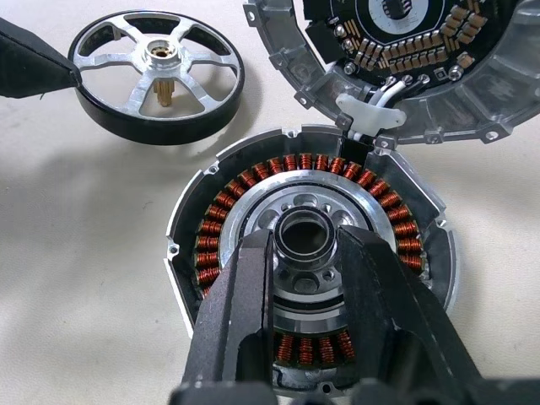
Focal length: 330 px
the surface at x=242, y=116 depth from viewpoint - 172 millimetres
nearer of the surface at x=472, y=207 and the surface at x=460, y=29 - The surface at x=460, y=29
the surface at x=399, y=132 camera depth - 113 millimetres
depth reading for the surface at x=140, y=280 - 133 millimetres
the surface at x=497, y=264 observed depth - 123 millimetres
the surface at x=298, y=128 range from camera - 127 millimetres
